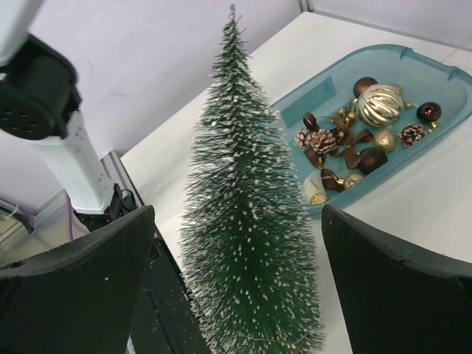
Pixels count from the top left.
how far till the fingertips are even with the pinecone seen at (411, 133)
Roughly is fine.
about 27 centimetres
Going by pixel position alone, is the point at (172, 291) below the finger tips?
yep
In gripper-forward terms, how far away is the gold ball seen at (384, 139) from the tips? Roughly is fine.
about 28 centimetres
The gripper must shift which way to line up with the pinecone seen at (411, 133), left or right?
right
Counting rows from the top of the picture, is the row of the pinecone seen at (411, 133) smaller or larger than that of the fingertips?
smaller
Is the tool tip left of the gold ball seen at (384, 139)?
yep
